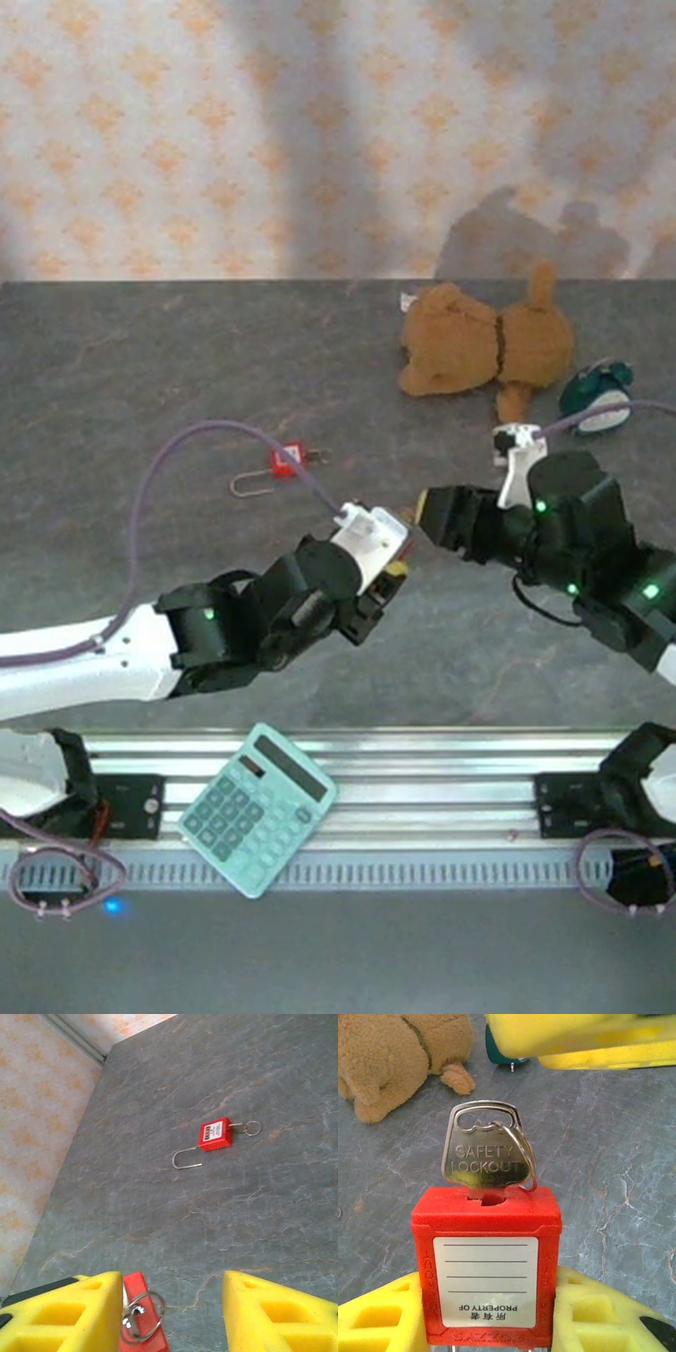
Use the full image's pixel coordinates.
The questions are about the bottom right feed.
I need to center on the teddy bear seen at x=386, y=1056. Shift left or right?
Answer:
From what I can see, left.
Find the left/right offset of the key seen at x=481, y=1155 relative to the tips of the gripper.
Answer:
Looks like 0.3 cm left.
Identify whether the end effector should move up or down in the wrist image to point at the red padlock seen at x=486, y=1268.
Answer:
I'd say up.
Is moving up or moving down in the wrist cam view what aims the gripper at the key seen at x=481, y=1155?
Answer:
Up, in the image.
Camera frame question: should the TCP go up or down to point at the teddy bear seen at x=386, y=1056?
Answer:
Move up in the image.
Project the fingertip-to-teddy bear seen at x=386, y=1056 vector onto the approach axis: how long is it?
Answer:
32.2 cm from the fingertips.
